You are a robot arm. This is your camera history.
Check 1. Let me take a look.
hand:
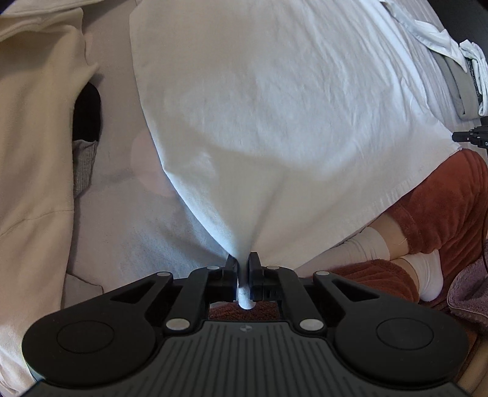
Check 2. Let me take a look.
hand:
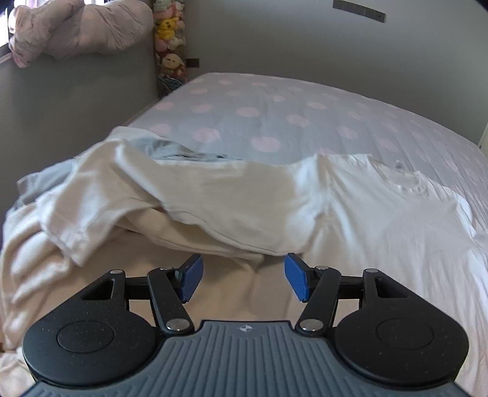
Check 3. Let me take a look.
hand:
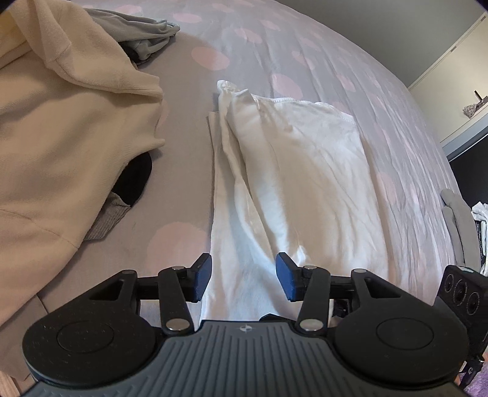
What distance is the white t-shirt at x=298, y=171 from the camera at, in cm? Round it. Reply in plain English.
The white t-shirt at x=298, y=171 sits about 29 cm away.
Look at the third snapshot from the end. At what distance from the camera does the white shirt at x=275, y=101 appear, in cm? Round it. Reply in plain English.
22 cm or so.
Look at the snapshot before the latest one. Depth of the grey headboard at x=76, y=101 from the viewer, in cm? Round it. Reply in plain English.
About 96 cm.
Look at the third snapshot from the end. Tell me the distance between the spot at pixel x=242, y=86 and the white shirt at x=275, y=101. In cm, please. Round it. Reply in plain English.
About 4 cm apart.
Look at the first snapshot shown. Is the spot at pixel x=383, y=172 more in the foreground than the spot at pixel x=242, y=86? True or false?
false
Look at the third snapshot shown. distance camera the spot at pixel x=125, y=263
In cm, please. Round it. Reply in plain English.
Around 18 cm.
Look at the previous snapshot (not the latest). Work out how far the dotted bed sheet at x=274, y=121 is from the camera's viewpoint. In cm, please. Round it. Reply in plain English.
Estimated at 61 cm.
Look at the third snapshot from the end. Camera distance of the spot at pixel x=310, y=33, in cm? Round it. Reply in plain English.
23 cm, roughly.
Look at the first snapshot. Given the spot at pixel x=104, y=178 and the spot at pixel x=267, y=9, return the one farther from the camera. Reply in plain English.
The spot at pixel x=267, y=9 is more distant.
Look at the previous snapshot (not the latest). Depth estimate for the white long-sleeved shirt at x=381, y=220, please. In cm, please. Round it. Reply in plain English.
37 cm, roughly.
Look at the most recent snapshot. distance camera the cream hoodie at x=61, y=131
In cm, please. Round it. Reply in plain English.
About 14 cm from the camera.
